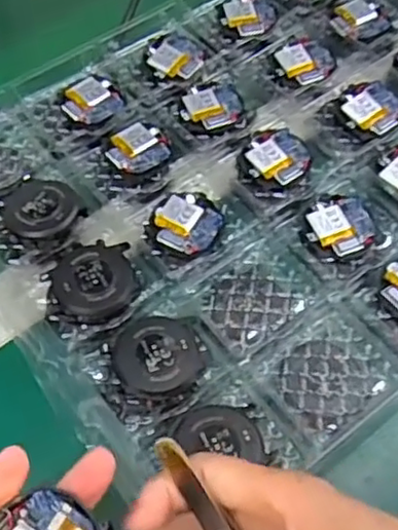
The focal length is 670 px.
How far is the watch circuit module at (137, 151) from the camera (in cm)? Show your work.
Endpoints: (109, 162), (164, 134)
Real span ≈ 3.9 cm
Span in the image = sqrt((164 - 109)^2 + (162 - 134)^2) = 62 px
Depth = focal length * real span / span in the image = 670 * 3.9 / 62 = 42.1 cm
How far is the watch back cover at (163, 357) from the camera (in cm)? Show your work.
Endpoints: (110, 358), (205, 359)
Real span ≈ 5.0 cm
Span in the image = sqrt((205 - 110)^2 + (359 - 358)^2) = 95 px
Depth = focal length * real span / span in the image = 670 * 5.0 / 95 = 35.3 cm
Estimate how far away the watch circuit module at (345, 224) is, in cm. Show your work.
Endpoints: (301, 237), (391, 237)
Real span ≈ 5.3 cm
Span in the image = 391 - 301 = 90 px
Depth = focal length * real span / span in the image = 670 * 5.3 / 90 = 39.5 cm
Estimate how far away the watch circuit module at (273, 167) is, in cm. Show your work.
Endpoints: (236, 162), (311, 162)
Real span ≈ 4.6 cm
Span in the image = 311 - 236 = 75 px
Depth = focal length * real span / span in the image = 670 * 4.6 / 75 = 41.1 cm
